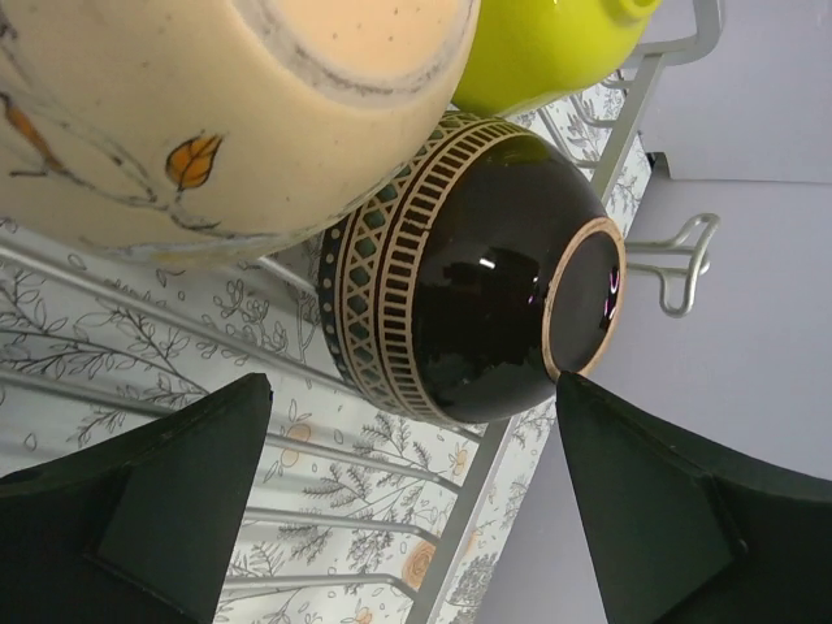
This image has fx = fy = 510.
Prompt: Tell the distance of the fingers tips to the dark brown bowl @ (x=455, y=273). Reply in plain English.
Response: Straight-line range from the fingertips to the dark brown bowl @ (x=455, y=273): 3.6 centimetres.

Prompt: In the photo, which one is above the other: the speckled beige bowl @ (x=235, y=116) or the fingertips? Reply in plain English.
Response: In the photo, the speckled beige bowl @ (x=235, y=116) is above the fingertips.

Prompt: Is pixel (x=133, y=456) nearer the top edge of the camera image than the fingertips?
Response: No.

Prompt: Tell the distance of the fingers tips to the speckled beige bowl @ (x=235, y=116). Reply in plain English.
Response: Straight-line range from the fingertips to the speckled beige bowl @ (x=235, y=116): 9.7 centimetres.

